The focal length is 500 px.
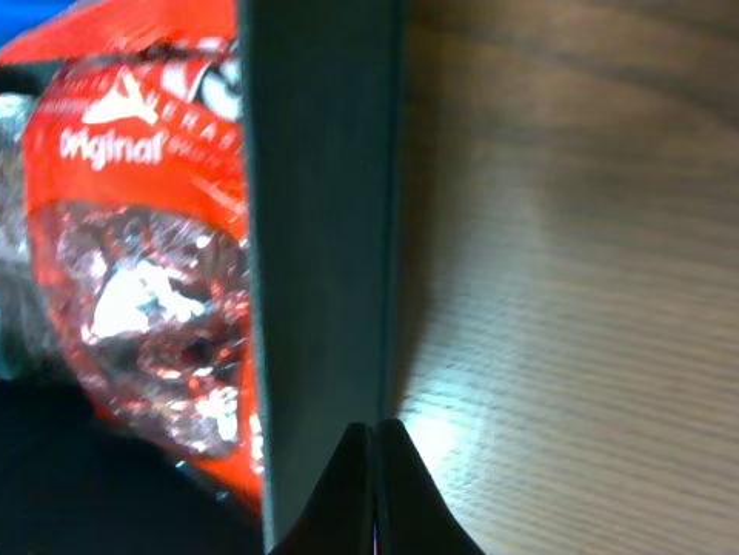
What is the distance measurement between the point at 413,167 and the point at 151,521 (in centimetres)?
14.7

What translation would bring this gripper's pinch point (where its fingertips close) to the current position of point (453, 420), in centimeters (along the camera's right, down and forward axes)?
(2.9, 1.4, 7.6)

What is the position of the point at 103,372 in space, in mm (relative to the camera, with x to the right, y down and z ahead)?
(-93, 33, 175)

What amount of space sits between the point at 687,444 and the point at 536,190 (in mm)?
89

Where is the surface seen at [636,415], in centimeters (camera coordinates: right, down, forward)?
(8.1, 4.2, 15.1)

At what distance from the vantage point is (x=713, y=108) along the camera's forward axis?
0.12 meters

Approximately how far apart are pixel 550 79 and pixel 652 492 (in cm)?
13.0

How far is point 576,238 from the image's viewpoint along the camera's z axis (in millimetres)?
140

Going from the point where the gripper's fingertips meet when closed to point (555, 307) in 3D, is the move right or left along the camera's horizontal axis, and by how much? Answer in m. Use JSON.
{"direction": "right", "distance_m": 0.055}

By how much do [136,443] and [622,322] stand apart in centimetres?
18.2

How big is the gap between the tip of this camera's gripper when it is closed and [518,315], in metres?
0.08

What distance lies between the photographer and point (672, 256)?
0.13 m

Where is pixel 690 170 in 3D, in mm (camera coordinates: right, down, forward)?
(82, -27, 126)

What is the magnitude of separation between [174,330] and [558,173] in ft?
0.41

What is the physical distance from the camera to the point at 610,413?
0.502 ft

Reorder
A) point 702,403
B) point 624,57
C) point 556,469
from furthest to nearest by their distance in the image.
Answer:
point 556,469
point 702,403
point 624,57

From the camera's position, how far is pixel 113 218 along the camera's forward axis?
151 mm

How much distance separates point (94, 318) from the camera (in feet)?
0.55

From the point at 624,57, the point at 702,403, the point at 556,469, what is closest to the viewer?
the point at 624,57

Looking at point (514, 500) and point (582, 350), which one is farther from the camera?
point (514, 500)

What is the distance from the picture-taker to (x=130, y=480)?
0.18m

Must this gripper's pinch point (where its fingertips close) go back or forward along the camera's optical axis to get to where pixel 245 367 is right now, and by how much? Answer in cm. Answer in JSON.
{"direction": "forward", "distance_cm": 6.5}

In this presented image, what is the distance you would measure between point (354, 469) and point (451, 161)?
9.7cm

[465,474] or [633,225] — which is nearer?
[633,225]

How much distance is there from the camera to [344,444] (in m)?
0.08

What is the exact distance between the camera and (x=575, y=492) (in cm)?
16.5

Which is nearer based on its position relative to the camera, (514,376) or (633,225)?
(633,225)
